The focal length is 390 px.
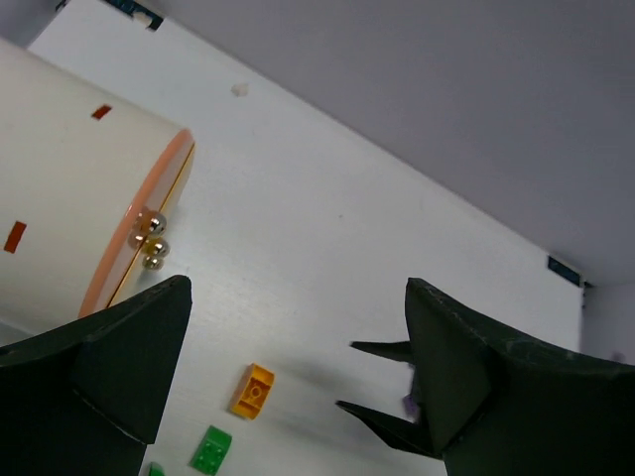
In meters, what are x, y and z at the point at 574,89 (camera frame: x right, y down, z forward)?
(0.339, -0.195, 0.493)

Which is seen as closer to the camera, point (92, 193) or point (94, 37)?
point (92, 193)

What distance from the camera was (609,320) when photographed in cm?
82.9

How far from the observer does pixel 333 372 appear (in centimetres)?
58.0

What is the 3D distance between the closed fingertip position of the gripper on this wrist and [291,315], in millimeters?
437

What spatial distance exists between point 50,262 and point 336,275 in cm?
42.0

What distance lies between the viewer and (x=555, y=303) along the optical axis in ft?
2.64

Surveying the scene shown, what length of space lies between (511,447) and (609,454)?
24 millimetres

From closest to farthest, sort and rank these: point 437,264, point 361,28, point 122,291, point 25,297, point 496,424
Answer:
point 496,424, point 25,297, point 122,291, point 361,28, point 437,264

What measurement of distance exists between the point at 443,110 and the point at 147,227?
18.72 inches

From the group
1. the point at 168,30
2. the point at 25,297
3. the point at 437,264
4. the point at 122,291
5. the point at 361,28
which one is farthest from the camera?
the point at 437,264

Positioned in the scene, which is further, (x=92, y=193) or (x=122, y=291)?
(x=122, y=291)

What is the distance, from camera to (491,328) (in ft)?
0.30

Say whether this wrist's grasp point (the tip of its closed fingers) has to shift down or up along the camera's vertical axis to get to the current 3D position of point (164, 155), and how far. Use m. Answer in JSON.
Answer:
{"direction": "up", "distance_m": 0.086}

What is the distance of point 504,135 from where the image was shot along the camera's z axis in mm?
596

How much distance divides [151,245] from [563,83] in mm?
533

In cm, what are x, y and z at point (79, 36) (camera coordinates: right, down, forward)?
(-33.3, -29.7, 55.7)

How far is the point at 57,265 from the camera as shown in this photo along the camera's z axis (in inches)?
10.58

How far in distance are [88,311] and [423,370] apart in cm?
25.7

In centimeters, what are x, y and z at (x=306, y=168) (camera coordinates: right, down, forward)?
(-0.7, -12.2, 64.9)

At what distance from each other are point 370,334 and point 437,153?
33.5cm

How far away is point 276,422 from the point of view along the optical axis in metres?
0.53

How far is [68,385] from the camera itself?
7.7 cm

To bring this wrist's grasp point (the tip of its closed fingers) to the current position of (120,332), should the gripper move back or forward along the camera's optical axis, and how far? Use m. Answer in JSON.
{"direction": "back", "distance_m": 0.053}

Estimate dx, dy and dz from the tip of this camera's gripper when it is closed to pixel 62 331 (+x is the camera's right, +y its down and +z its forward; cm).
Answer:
(-5.4, 0.5, -5.7)

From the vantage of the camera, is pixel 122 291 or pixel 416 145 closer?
pixel 122 291

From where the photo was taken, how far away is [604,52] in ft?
1.45
